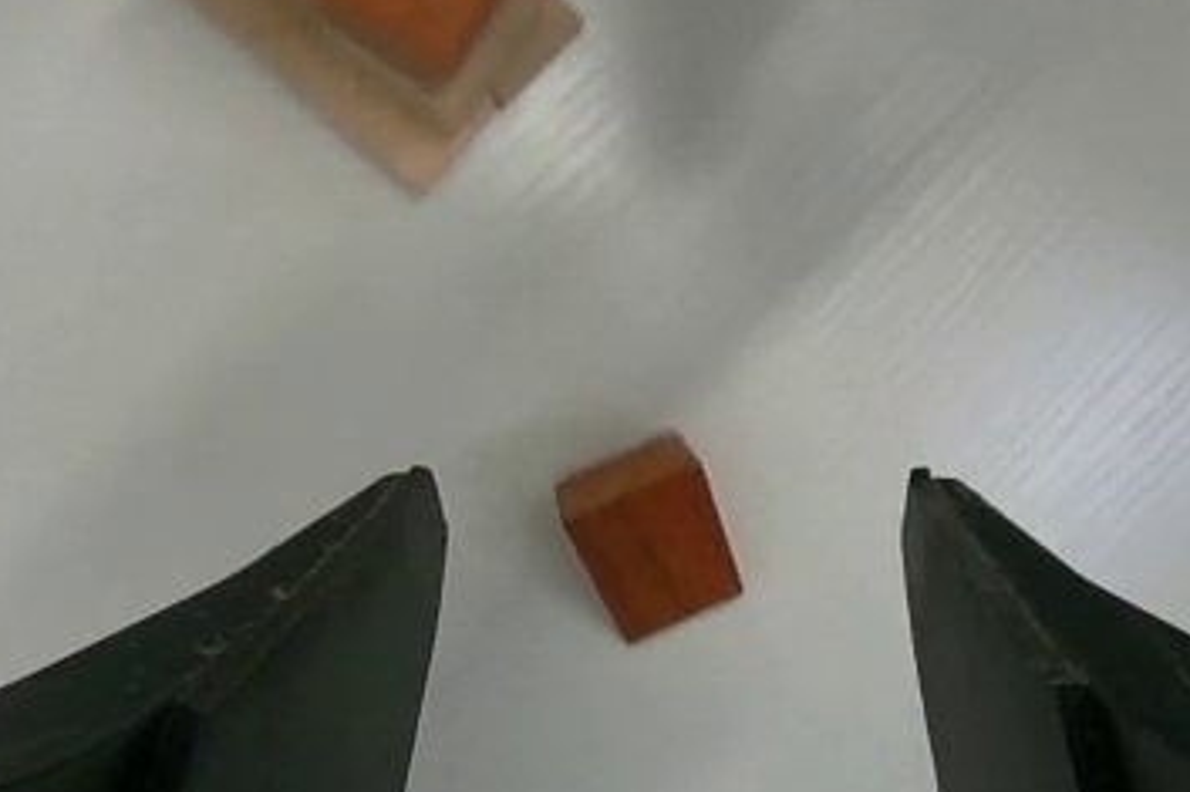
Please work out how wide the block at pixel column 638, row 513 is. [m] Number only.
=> 0.028
